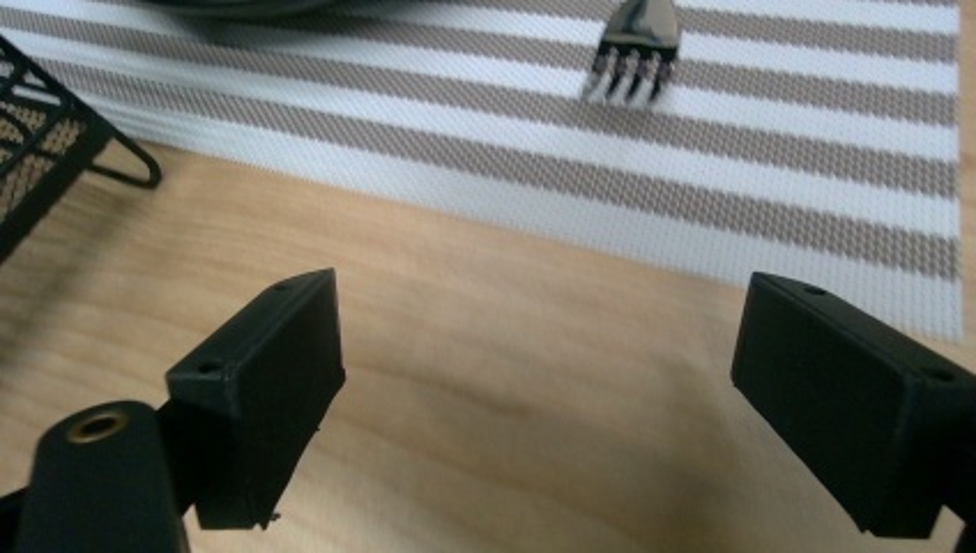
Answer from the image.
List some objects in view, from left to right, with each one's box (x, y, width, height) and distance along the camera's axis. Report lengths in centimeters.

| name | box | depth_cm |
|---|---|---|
| striped placemat | [0, 0, 962, 339] | 13.5 |
| silver metal fork | [582, 0, 99, 106] | 15.3 |

